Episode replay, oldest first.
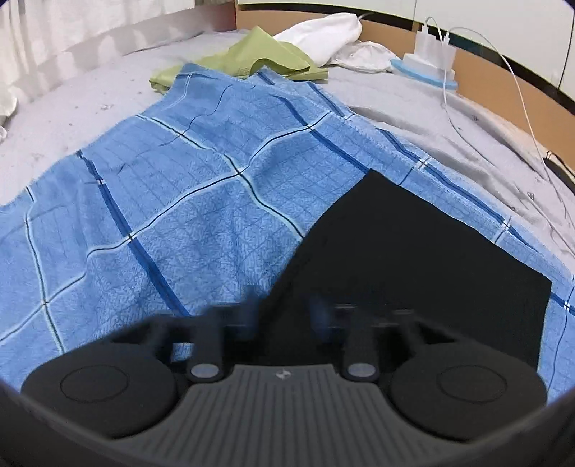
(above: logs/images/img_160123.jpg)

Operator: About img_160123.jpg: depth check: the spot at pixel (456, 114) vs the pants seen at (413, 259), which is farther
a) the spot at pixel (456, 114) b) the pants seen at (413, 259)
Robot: a
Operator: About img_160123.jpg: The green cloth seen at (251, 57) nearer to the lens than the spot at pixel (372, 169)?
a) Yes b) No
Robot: b
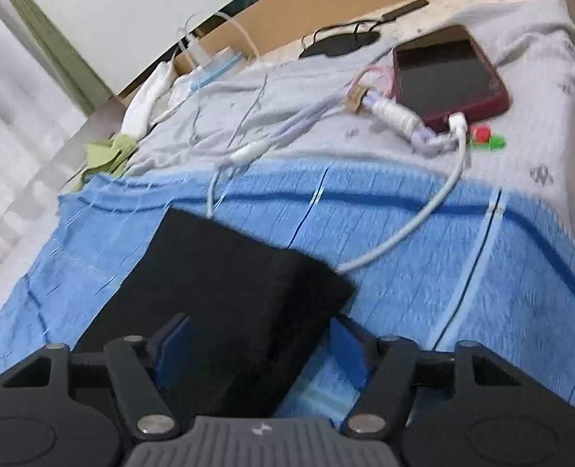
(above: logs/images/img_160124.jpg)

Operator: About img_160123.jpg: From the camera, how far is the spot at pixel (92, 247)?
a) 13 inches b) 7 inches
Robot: b
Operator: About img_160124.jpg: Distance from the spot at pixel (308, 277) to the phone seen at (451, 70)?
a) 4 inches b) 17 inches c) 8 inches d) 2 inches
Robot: c
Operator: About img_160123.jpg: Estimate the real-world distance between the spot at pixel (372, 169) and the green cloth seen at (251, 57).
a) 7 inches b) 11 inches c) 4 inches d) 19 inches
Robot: b
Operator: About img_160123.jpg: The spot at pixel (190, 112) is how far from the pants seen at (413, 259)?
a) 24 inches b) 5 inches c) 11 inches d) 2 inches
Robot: c
